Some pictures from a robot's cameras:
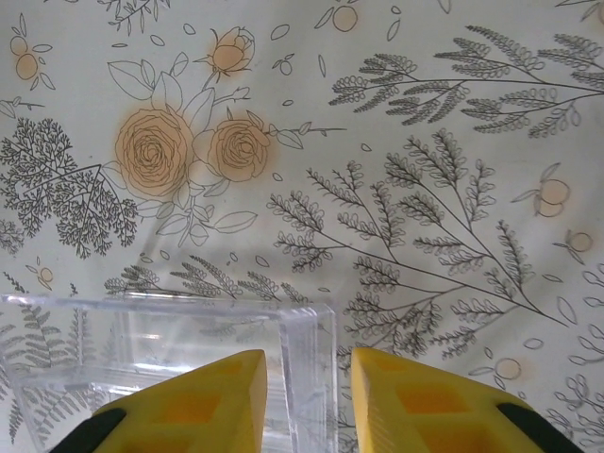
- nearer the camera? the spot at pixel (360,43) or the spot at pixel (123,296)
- the spot at pixel (360,43)
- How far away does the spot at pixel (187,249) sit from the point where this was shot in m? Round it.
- 0.17 m
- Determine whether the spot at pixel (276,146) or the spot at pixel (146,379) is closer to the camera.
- the spot at pixel (276,146)
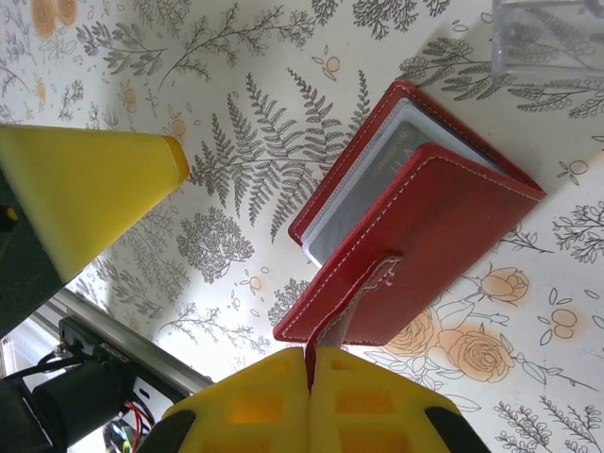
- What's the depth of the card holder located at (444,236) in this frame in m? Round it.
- 0.14 m
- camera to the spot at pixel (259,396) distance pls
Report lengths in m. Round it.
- 0.07 m
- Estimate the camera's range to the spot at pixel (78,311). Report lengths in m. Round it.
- 0.40 m
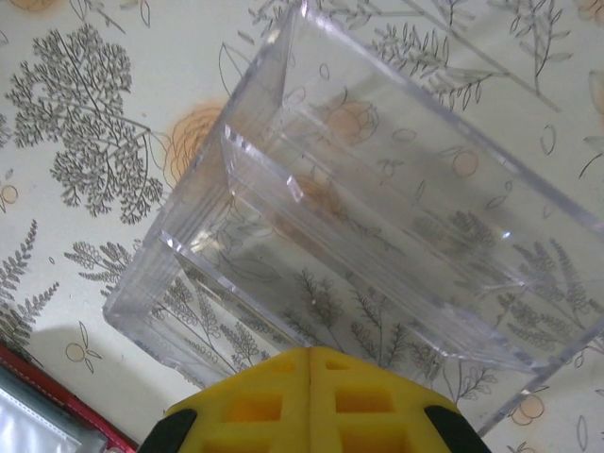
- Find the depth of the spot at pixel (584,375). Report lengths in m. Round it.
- 0.14 m
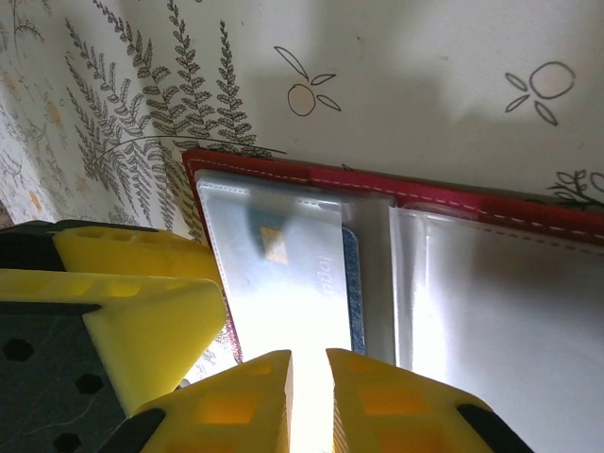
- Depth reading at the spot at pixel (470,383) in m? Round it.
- 0.09 m
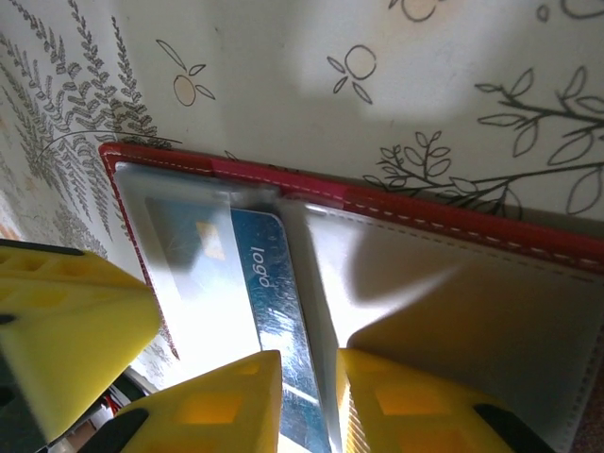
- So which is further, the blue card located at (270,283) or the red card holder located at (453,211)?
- the blue card
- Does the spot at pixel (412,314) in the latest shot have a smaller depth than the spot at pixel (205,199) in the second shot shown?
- yes
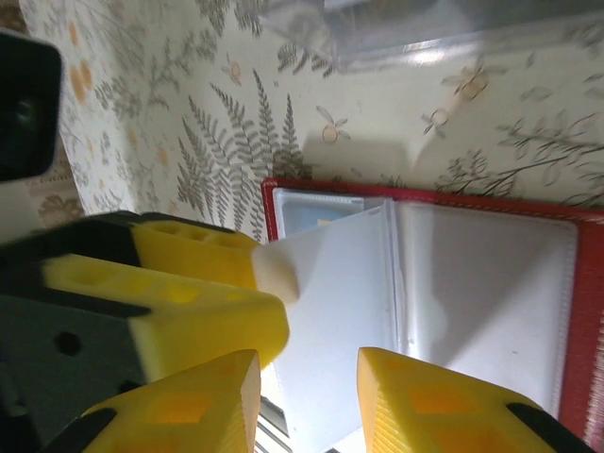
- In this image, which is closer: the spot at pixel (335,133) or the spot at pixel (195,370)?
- the spot at pixel (195,370)
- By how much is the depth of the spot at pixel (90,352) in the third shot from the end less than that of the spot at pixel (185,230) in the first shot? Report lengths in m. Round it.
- 0.08 m
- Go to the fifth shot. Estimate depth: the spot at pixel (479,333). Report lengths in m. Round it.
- 0.07 m
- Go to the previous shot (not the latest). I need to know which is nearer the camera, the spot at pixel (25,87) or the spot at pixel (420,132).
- the spot at pixel (420,132)
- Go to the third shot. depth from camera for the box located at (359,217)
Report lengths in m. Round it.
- 0.15 m
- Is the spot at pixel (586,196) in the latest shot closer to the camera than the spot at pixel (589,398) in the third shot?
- yes
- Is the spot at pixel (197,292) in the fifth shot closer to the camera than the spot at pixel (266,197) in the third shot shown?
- yes
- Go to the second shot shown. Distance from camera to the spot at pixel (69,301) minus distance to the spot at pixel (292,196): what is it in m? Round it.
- 0.19 m
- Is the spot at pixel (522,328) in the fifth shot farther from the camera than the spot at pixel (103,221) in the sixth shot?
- no
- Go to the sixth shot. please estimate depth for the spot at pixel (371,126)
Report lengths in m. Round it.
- 0.15 m
